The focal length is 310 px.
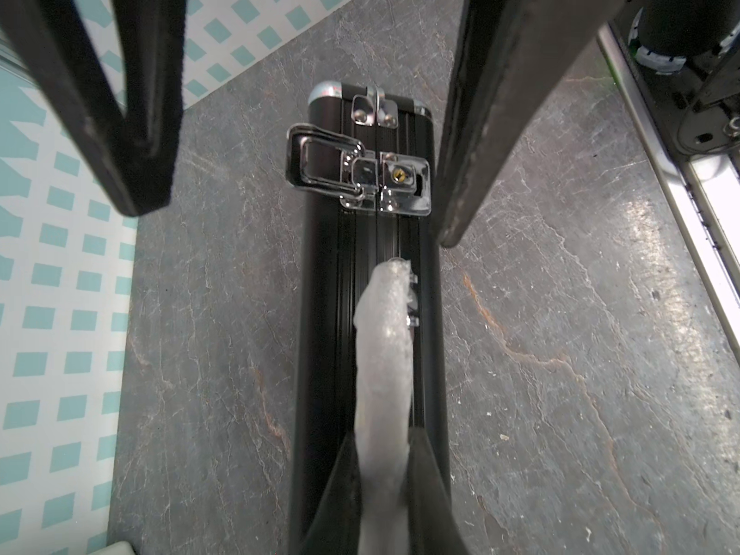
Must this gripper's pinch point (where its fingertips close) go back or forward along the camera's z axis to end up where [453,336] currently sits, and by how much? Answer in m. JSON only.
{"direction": "forward", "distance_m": 0.189}

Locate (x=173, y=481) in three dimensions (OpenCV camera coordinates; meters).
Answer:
(-0.248, 0.242, 0.414)

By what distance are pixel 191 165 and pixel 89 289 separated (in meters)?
0.251

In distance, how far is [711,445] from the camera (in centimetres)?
19.7

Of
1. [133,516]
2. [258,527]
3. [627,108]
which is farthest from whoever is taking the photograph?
[133,516]

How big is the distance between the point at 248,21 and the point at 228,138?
0.586 ft

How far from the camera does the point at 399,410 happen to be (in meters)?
0.077

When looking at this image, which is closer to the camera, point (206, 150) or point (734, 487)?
point (734, 487)

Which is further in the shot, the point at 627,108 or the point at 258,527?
the point at 258,527

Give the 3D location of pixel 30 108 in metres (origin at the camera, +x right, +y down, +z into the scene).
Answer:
(-0.535, -0.250, 0.512)

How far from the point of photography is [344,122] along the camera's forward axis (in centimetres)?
13.7

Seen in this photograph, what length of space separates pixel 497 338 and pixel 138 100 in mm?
270

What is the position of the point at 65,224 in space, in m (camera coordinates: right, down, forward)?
(-0.486, -0.081, 0.522)

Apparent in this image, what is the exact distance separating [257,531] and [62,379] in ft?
1.225

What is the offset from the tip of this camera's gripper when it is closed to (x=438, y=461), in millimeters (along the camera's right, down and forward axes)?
(18, 10, 8)

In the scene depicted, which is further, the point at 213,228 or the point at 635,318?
the point at 213,228

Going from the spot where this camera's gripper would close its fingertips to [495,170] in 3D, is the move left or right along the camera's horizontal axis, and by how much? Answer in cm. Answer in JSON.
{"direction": "right", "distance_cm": 2.1}

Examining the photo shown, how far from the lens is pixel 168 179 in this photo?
3.45 inches

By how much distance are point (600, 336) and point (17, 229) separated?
73.6 cm

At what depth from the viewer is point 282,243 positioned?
0.404 m

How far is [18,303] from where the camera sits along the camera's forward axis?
1.508ft

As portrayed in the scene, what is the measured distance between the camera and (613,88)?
258 mm

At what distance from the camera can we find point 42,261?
488 millimetres

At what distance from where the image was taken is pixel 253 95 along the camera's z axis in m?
0.491

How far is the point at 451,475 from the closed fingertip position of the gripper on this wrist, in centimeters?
21.3

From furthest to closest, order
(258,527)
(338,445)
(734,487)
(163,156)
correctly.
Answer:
(258,527) → (734,487) → (338,445) → (163,156)

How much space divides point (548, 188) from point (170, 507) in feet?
1.806
